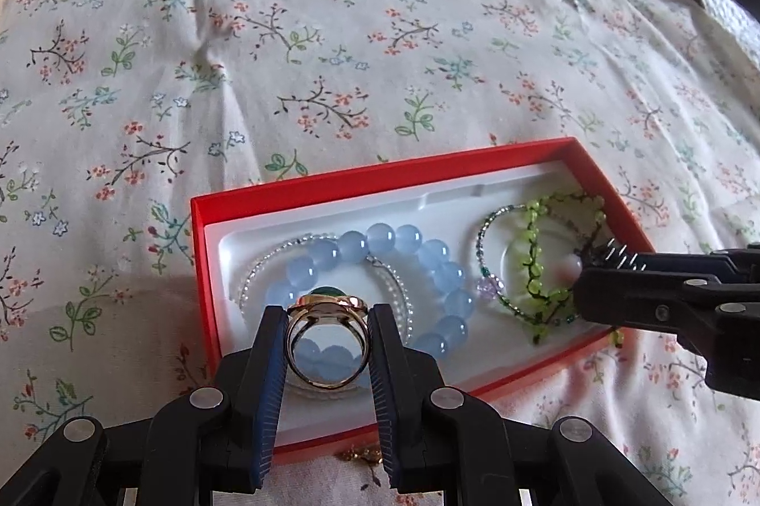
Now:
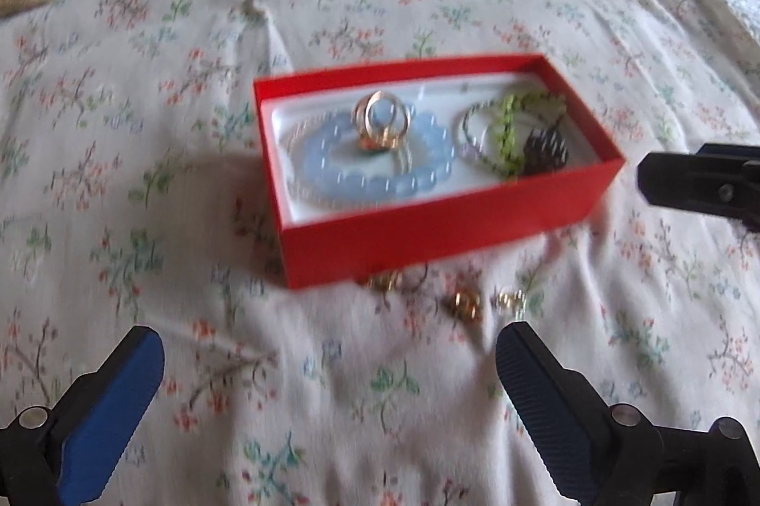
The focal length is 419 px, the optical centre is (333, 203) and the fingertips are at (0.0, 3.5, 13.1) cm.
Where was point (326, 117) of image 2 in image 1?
[293, 248]
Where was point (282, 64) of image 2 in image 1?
[239, 145]
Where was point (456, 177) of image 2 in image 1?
[473, 339]
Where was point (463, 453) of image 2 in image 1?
out of view
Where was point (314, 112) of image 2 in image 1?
[277, 239]
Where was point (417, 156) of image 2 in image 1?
[421, 304]
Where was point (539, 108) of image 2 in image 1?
[567, 212]
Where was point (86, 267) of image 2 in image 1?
[11, 416]
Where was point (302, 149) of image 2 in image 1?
[259, 301]
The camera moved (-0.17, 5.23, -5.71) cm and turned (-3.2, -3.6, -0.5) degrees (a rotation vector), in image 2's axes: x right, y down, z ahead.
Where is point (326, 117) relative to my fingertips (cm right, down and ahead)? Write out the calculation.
In image 1: (293, 248)
Lens distortion: small
Corrected for the turn = (293, 248) rotated by (3.2, 3.6, 0.5) degrees = (319, 224)
Parallax in y = 224 - 117 = 107 px
Pixels from centre = 224 - 203 = 21 px
Depth = (focal length * move down - pixels from centre * move ahead) / parallax = (419 * 5.23 - 21 * (-5.71)) / 107 = (2191.37 - (-119.91)) / 107 = 2311.28 / 107 = 21.6 cm
Right of the camera = (x - centre x) * depth / focal length = (326 - 333) * 21.6 / 419 = -0.4 cm
Down from the camera = (y - centre y) * depth / focal length = (117 - 203) * 21.6 / 419 = -4.4 cm
From the fingertips = (right, down, depth) - fingertips = (-0.4, -4.4, 21.6) - (0.0, 3.5, 13.1) = (-0.4, -7.9, 8.5) cm
Is that point where the fingertips would close? no
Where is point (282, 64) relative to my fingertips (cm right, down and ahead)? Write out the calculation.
In image 1: (239, 145)
Lens distortion: too large to triangulate
Depth ~ 28.2 cm
Right of the camera ~ -3.6 cm
Down from the camera ~ -9.8 cm
From the fingertips = (right, down, depth) - fingertips = (-3.6, -9.8, 28.2) - (0.0, 3.5, 13.1) = (-3.6, -13.3, 15.1) cm
Is that point where the fingertips would close? no
